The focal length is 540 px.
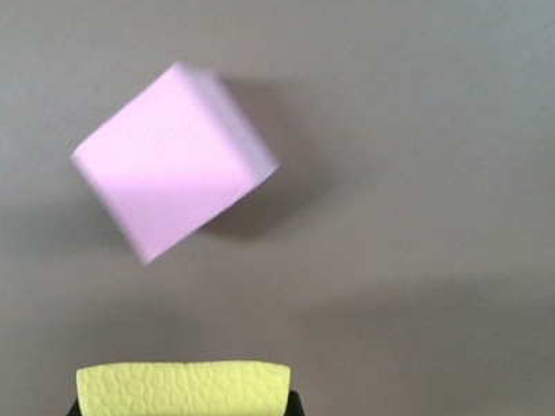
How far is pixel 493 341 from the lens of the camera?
28.0 cm

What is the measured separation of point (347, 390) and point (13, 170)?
227 mm

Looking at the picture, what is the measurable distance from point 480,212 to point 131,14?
0.667 feet

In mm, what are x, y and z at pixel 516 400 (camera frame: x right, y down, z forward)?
(121, 98, 283)

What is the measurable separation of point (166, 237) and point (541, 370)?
0.651 feet

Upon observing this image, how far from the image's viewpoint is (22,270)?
1.016ft

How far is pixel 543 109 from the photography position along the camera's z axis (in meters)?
0.26

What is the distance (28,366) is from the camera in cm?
32.0

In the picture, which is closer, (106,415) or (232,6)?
(106,415)

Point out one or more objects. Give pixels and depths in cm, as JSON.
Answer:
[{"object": "pink block", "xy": [175, 180], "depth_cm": 22.2}]

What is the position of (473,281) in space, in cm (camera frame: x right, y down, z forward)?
(9.7, 3.7, 27.7)

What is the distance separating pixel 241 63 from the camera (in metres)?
0.28

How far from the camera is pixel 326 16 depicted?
0.874 feet

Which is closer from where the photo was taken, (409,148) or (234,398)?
(234,398)

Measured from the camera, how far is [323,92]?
0.892 feet

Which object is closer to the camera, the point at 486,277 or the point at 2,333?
the point at 486,277

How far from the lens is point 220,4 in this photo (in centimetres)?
27.2

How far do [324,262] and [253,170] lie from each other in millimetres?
82
